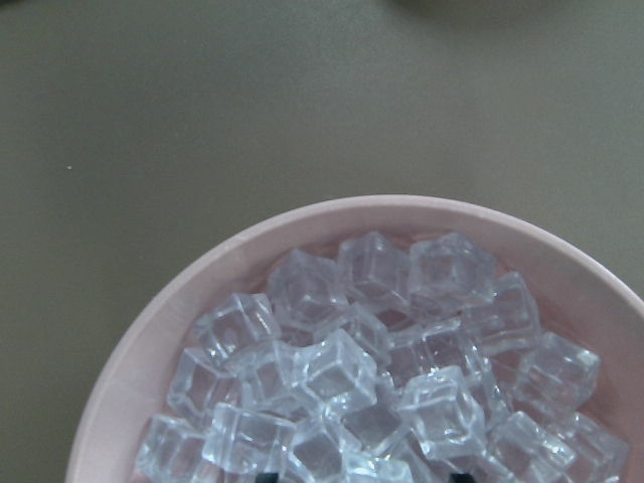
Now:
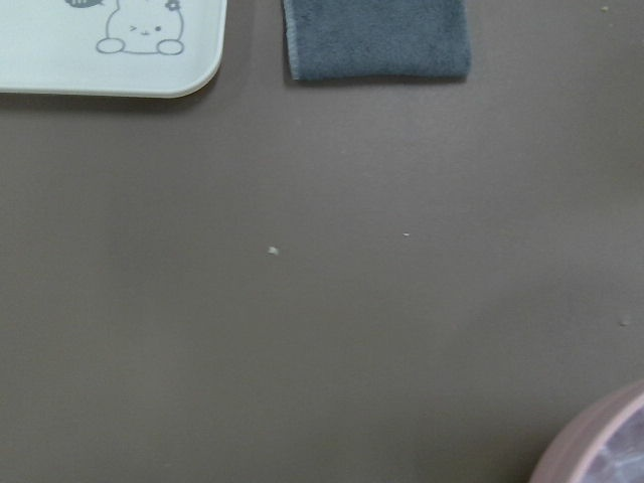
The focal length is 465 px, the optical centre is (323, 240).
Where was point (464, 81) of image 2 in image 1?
out of view
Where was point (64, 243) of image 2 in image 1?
out of view
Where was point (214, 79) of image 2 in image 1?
out of view
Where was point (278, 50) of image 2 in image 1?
out of view
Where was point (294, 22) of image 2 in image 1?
out of view
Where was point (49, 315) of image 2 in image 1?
out of view
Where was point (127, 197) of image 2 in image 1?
out of view
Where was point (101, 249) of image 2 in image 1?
out of view
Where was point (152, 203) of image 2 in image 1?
out of view
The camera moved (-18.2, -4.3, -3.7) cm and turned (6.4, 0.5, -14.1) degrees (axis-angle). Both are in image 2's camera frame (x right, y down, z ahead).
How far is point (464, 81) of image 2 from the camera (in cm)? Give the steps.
Same point in image 1: out of view, so can't triangulate
Depth ≈ 31.8 cm
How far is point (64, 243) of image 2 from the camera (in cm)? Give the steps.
Same point in image 1: out of view, so can't triangulate
Depth ≈ 29.4 cm
